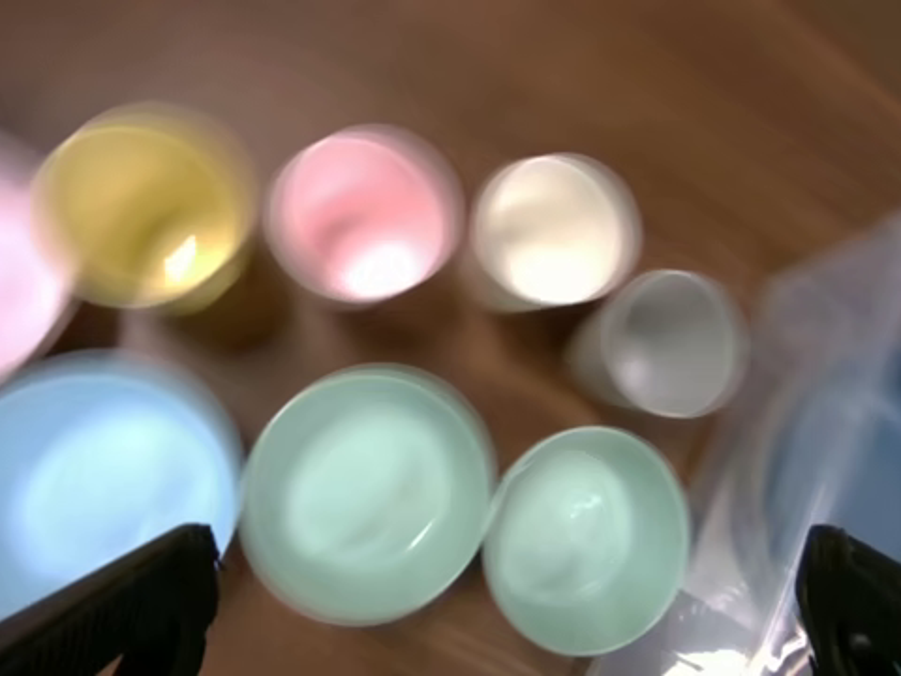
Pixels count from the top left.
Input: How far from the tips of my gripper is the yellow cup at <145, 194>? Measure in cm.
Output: 29.5 centimeters
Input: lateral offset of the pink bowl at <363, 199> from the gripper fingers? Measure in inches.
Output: left 3.2 inches
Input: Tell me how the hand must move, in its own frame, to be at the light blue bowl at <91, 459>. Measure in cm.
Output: left 21.1 centimeters; down 11.4 centimeters; forward 17.4 centimeters
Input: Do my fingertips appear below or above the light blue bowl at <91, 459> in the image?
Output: below
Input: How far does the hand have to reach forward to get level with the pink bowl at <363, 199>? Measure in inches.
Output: 10.2 inches
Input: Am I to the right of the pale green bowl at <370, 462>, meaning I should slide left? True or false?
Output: true
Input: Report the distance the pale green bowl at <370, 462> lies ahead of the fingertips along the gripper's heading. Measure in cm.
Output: 20.6 centimeters
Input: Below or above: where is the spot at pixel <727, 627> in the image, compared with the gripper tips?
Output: below
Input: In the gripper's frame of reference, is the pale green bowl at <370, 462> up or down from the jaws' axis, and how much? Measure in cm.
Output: down 14.0 centimeters
